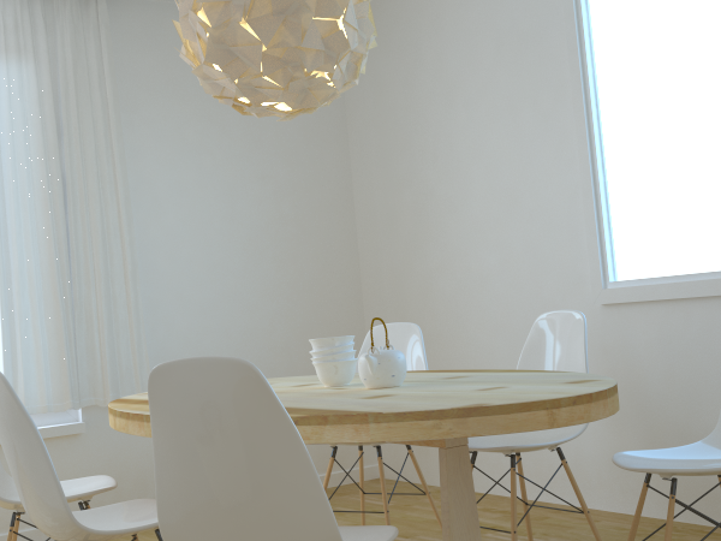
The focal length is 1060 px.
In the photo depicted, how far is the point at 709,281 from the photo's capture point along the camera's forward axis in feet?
13.3

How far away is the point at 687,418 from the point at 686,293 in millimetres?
509

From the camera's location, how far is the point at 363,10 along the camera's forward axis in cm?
324

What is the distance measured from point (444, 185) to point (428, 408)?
10.4 feet

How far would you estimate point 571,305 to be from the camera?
476cm

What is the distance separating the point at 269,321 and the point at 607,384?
340cm

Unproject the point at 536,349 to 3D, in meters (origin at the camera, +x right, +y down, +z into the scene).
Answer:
(0.65, 0.29, 3.94)

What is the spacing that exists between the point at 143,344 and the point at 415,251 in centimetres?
151

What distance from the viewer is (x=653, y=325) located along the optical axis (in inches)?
172

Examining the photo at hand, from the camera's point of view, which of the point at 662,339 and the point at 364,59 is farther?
the point at 662,339

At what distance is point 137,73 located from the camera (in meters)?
5.54

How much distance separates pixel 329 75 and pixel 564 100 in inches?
71.5

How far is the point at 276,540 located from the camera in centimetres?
208

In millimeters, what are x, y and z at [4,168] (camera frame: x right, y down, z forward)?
(-1704, -486, 5091)

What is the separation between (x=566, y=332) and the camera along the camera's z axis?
3.84 meters

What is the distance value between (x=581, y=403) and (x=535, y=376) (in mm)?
651

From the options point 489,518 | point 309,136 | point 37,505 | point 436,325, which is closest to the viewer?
point 37,505

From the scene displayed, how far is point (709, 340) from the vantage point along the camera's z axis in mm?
4137

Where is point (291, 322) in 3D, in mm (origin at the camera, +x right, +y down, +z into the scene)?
(-384, 290, 5922)

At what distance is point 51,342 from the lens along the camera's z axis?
508 centimetres

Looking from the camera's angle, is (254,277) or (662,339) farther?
(254,277)

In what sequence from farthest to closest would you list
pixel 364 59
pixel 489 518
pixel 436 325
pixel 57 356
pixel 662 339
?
1. pixel 436 325
2. pixel 57 356
3. pixel 489 518
4. pixel 662 339
5. pixel 364 59

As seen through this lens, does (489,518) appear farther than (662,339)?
Yes
